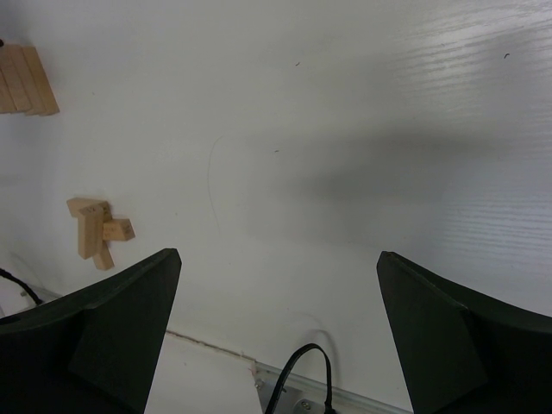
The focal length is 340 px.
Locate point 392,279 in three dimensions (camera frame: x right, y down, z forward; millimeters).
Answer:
(43, 26, 131)

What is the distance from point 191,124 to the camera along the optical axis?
308mm

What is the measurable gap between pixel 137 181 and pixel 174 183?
6.1 centimetres

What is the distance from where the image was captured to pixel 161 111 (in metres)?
0.322

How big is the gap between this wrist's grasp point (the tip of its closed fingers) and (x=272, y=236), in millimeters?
158

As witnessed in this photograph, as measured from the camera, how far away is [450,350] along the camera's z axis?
0.086 m

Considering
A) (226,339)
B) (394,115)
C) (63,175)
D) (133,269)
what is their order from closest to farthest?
(133,269) < (394,115) < (226,339) < (63,175)

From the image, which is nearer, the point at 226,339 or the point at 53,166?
the point at 226,339

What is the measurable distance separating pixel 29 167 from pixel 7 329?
1.827 feet

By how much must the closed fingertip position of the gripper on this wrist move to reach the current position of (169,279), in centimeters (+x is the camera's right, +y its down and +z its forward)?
(-4.3, 0.6, -1.2)

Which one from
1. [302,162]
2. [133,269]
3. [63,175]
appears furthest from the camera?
[63,175]

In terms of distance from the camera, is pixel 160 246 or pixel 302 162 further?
pixel 160 246

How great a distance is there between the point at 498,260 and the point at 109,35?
0.381 m

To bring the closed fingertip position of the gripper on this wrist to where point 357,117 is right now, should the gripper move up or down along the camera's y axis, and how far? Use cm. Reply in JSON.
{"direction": "up", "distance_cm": 8.5}

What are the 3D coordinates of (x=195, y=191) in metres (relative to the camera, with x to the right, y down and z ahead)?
(-0.087, -0.020, 0.338)

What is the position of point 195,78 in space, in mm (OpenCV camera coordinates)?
(-74, -113, 288)

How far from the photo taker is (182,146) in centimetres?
32.5

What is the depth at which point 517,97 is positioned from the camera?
0.181 meters

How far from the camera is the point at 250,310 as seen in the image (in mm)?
359

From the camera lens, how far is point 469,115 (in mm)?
196

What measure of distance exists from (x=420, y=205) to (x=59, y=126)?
43.5cm

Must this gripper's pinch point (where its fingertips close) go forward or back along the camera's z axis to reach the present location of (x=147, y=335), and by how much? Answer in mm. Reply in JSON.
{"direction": "back", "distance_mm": 34}

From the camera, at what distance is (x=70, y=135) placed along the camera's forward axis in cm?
42.0

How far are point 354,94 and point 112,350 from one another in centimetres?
20.0

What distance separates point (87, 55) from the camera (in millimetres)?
350

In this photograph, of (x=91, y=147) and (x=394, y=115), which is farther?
(x=91, y=147)

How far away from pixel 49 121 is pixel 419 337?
50.0cm
